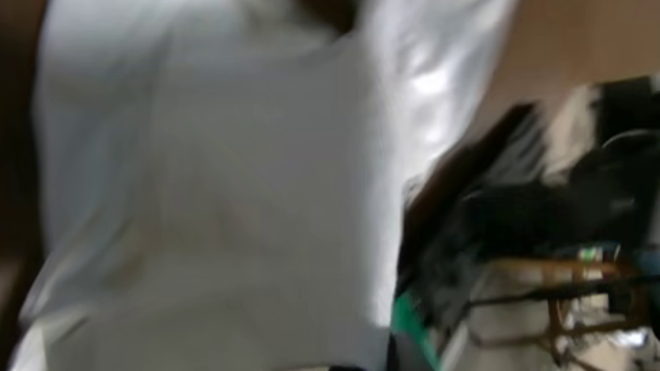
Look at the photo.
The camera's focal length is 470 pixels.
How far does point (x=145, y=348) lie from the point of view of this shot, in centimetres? 19.8 centimeters.
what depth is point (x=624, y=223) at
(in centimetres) 28.8 centimeters.
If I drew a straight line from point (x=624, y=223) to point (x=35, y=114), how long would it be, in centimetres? 32.7 centimeters.
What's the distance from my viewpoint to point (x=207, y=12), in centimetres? 24.3 centimeters.
